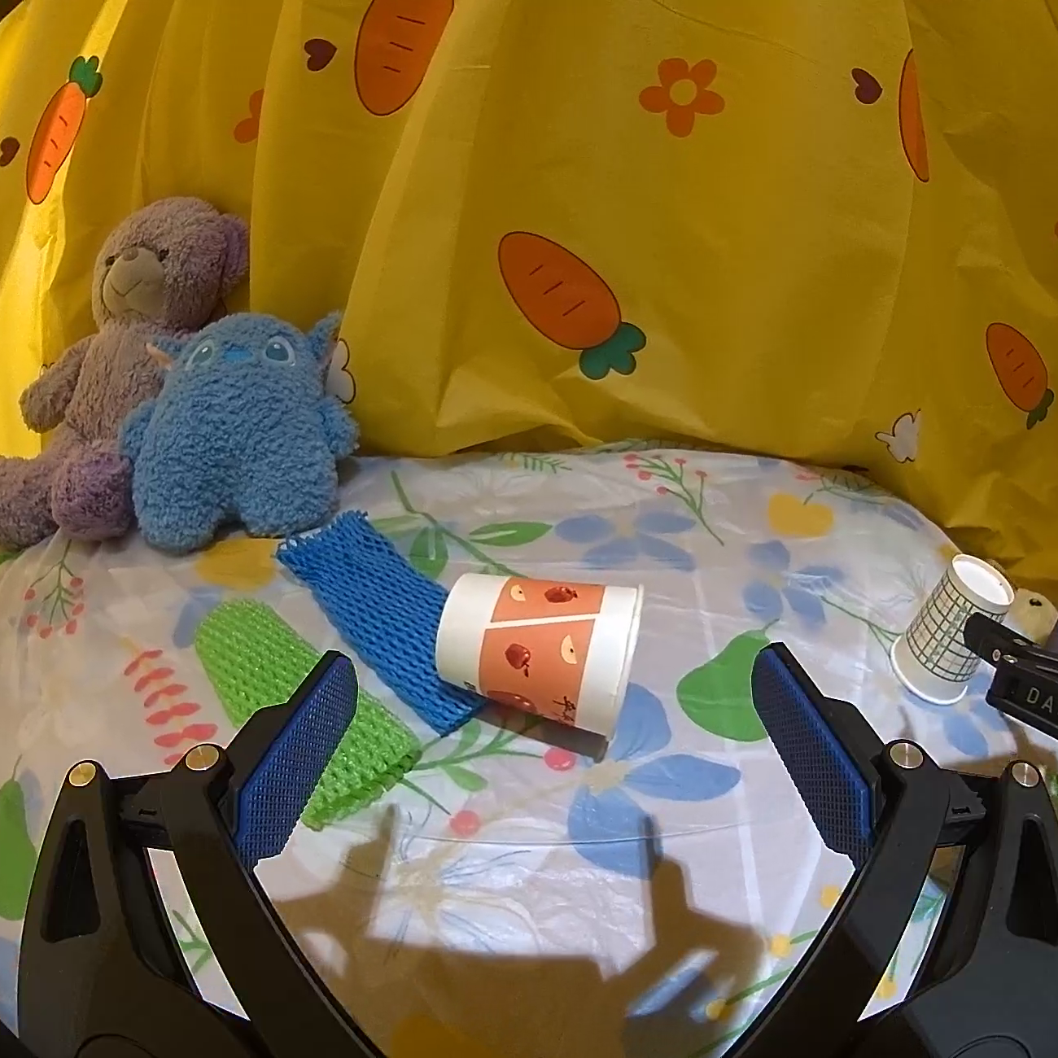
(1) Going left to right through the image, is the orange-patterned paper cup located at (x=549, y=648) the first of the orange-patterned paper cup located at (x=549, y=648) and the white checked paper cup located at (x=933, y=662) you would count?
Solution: yes
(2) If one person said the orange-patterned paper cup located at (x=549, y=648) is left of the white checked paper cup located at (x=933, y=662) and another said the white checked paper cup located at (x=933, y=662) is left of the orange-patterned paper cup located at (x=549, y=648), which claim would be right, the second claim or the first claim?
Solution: the first claim
